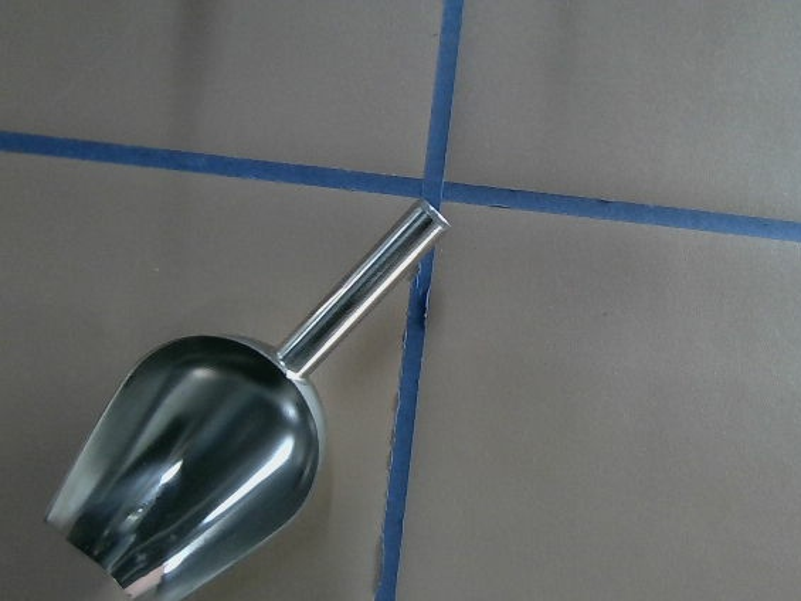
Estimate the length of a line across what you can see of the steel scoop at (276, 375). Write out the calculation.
True size ≈ 23.2 cm
Endpoints: (97, 563), (434, 210)
Apparent size = sqrt((434 - 97)^2 + (563 - 210)^2) = 488 px
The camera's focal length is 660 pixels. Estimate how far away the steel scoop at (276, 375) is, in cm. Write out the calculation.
Depth = focal length * true size / apparent size = 660 * 23.2 / 488 = 31.4 cm
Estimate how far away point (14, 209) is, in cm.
33.2
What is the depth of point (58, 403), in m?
0.331
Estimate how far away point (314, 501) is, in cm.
33.4
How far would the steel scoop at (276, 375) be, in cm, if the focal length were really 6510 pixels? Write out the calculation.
Depth = focal length * true size / apparent size = 6510 * 23.2 / 488 = 309.5 cm
